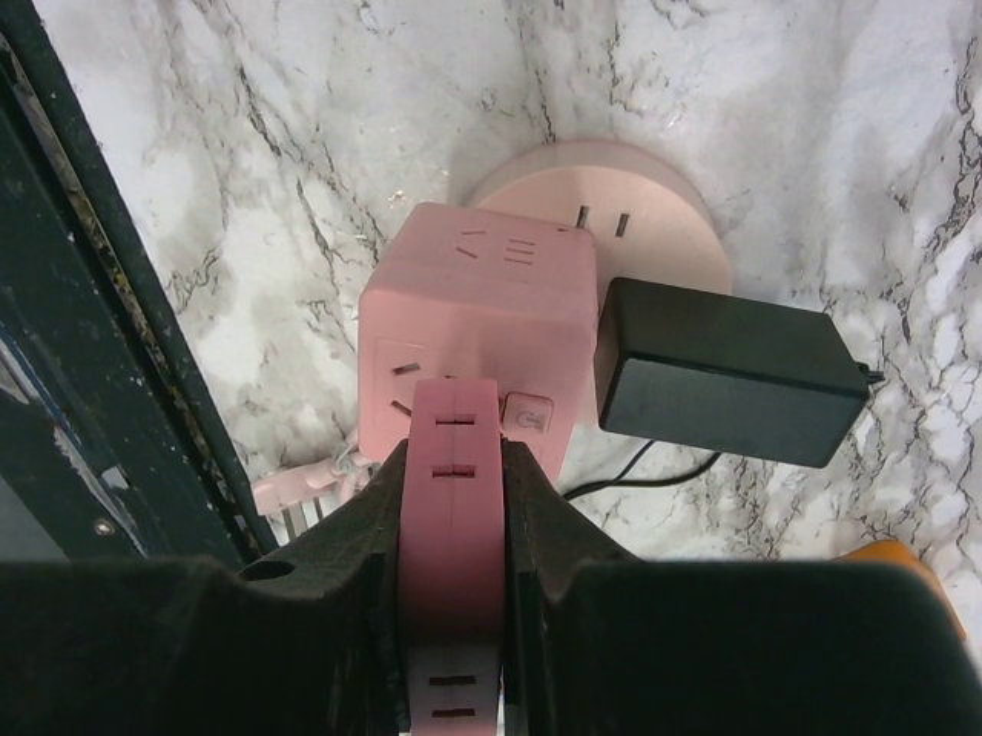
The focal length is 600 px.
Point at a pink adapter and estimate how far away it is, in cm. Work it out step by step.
Pixel: (476, 295)
Edges: (360, 327), (593, 352)
Apparent span = sqrt((593 - 360)^2 + (352 - 327)^2) = 234 px
Real span ≈ 5.8 cm
Distance from the camera = focal length * real span / apparent span = 600 * 5.8 / 234 = 14.9 cm
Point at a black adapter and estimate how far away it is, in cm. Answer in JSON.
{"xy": [714, 371], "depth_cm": 16.3}
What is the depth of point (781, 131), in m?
0.193
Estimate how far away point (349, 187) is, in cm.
22.2
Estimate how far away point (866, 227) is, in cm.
20.7
